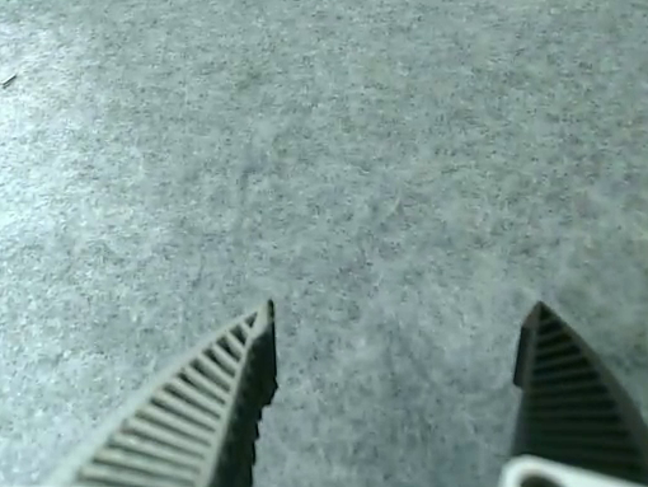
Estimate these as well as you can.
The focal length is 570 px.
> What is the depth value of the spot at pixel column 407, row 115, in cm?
22.0 centimeters.
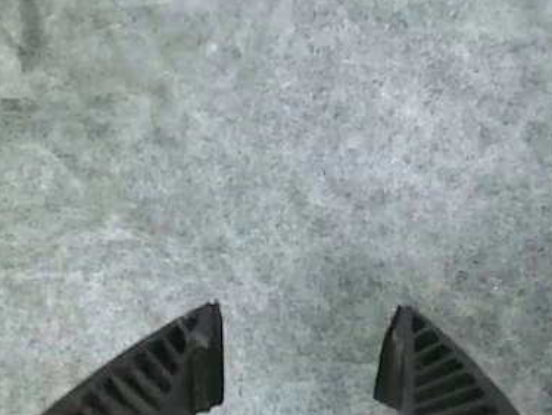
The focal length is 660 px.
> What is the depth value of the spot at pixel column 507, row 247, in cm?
16.5 centimeters.
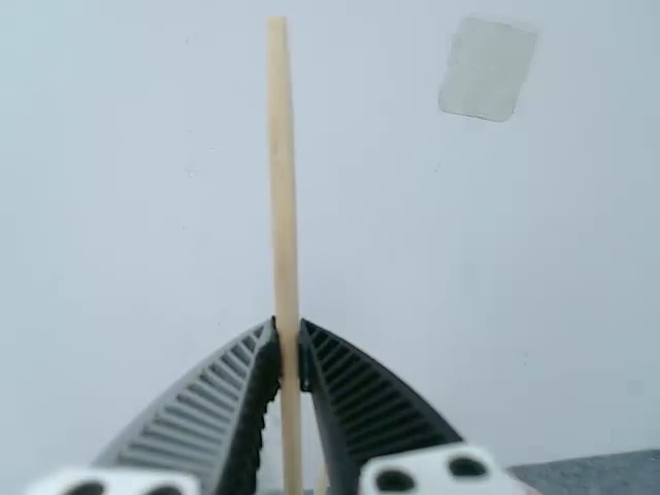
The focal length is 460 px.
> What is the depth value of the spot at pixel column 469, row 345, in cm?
37.9 centimeters.
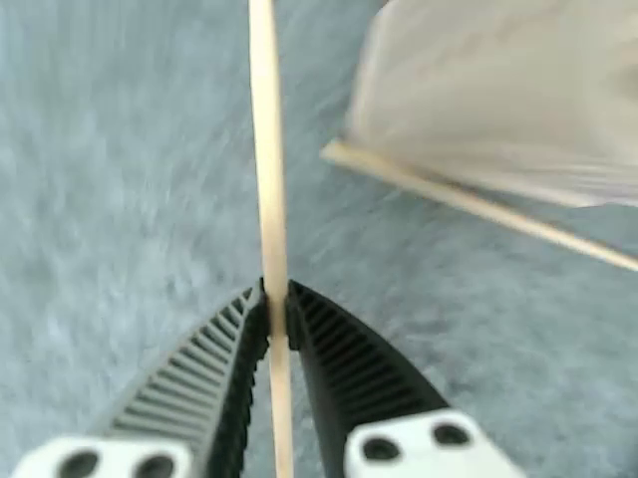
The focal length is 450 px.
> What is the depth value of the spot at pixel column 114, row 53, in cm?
17.9 centimeters.
